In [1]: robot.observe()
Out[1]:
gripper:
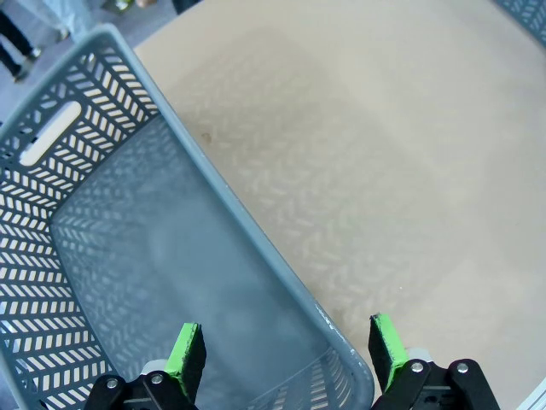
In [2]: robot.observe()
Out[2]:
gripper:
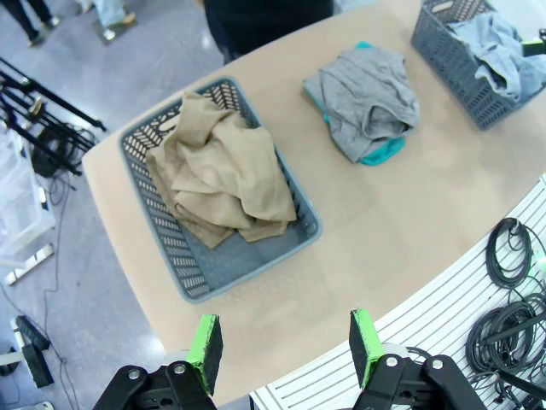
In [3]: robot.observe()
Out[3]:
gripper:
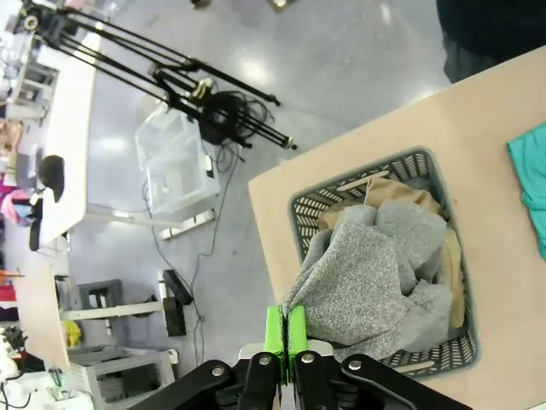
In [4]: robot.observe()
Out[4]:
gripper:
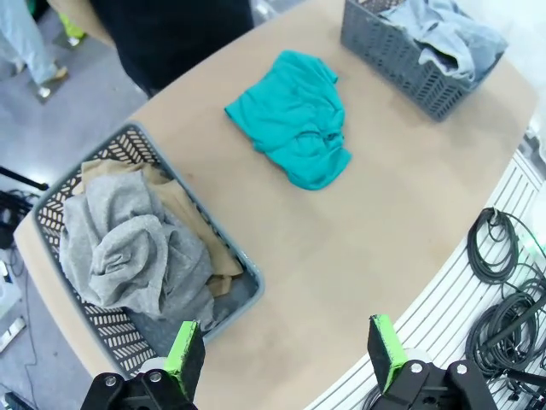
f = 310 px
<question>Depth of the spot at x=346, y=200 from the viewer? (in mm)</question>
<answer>It's roughly 498 mm from the lens.</answer>
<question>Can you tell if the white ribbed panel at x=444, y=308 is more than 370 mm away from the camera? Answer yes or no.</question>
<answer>yes</answer>
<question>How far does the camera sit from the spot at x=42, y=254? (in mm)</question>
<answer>Its depth is about 472 mm.</answer>
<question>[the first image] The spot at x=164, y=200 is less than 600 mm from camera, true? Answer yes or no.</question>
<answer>yes</answer>
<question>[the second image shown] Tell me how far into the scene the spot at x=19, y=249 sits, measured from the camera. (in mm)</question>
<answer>The depth is 1463 mm.</answer>
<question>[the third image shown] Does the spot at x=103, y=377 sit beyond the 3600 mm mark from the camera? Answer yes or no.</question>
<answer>no</answer>
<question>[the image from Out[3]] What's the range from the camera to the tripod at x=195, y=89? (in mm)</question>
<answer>1083 mm from the camera.</answer>
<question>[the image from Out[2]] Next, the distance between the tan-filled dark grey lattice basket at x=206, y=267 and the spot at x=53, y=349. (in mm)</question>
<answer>Looks like 1597 mm.</answer>
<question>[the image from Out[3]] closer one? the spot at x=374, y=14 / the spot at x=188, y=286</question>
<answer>The spot at x=374, y=14, by the look of it.</answer>
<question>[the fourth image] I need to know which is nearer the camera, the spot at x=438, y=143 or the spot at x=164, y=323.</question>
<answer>The nearer one is the spot at x=164, y=323.</answer>
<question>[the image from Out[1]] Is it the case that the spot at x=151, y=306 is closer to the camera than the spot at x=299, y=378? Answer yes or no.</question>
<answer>no</answer>
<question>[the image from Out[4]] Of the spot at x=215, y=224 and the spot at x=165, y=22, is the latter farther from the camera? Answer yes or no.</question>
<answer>yes</answer>
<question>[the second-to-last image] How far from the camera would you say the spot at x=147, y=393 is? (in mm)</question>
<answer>Looks like 1714 mm.</answer>
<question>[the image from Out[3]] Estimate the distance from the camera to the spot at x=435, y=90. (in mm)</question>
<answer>Somewhere near 1240 mm.</answer>
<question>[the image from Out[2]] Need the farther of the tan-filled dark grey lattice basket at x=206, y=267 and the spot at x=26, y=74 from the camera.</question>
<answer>That's the spot at x=26, y=74.</answer>
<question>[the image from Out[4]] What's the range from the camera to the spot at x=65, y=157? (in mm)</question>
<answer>About 1485 mm.</answer>
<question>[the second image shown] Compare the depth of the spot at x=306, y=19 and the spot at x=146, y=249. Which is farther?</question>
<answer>The spot at x=306, y=19.</answer>
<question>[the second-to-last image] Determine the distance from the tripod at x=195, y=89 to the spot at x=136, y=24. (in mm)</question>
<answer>Around 2658 mm.</answer>
